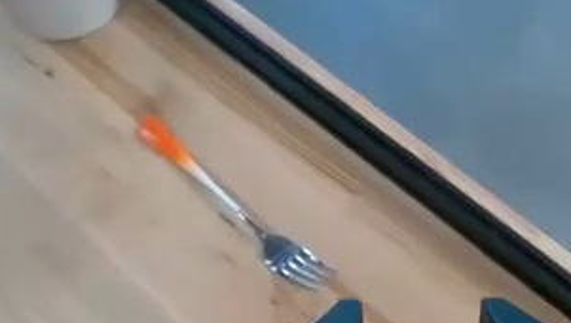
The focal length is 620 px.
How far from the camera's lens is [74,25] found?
54.8 centimetres

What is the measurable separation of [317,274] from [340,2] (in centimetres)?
142.7

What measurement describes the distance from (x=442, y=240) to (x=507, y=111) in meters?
1.21

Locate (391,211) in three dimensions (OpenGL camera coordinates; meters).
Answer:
(0.082, -0.038, -0.461)

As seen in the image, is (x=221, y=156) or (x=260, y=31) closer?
(x=221, y=156)

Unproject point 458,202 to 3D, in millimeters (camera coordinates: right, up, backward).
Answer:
(130, -30, -449)

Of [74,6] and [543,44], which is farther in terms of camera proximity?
[543,44]

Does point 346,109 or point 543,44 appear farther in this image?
point 543,44

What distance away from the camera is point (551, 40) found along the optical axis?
1.67 meters

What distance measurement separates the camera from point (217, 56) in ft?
1.79

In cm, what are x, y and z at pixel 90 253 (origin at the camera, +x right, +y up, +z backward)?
(-13.6, -6.6, -45.4)

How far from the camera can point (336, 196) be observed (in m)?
0.47

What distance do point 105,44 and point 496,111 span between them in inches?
47.83

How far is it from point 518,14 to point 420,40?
313 mm

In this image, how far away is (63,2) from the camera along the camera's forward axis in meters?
0.53

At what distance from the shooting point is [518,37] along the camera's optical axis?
1.68 m

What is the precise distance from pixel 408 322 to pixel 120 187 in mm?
236

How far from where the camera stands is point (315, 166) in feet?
1.59

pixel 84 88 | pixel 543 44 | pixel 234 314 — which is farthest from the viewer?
pixel 543 44

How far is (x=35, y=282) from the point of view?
44.4 cm

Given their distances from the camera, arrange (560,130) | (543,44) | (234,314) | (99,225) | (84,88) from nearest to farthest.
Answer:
(234,314) < (99,225) < (84,88) < (560,130) < (543,44)

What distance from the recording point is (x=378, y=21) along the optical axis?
172.1 cm

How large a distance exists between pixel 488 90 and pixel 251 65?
47.25 inches
